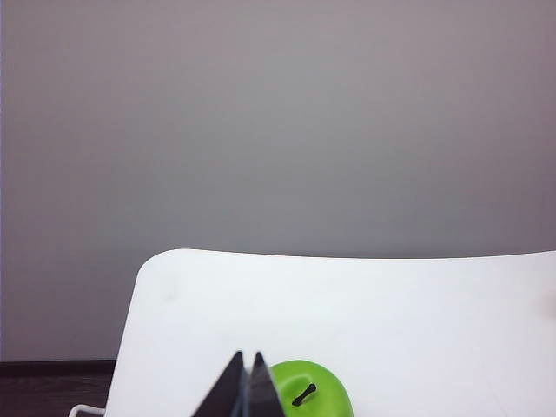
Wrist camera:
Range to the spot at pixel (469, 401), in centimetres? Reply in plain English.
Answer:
The photo places the spot at pixel (469, 401) at a depth of 35.2 centimeters.
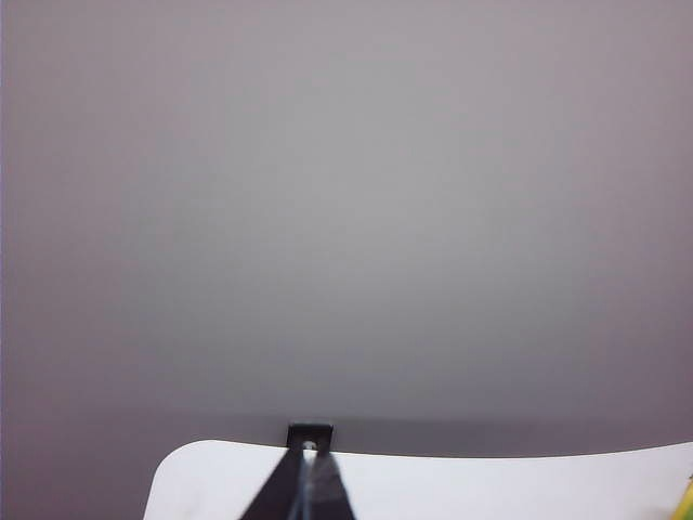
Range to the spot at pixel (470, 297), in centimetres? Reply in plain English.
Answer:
The photo places the spot at pixel (470, 297) at a depth of 87.1 centimeters.
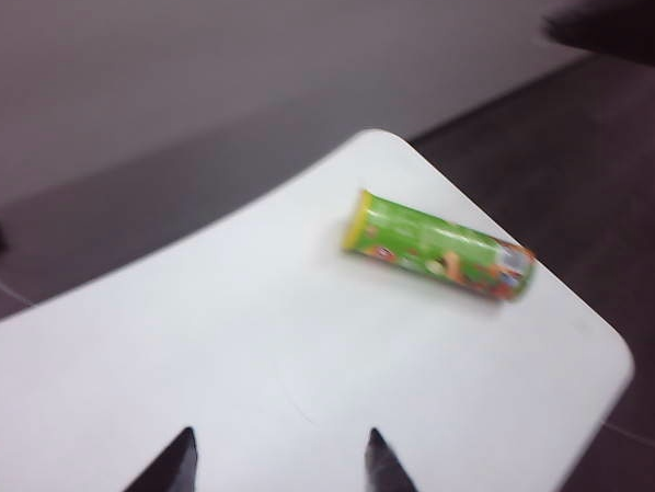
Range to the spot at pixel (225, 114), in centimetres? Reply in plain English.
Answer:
The photo places the spot at pixel (225, 114) at a depth of 97.1 centimeters.
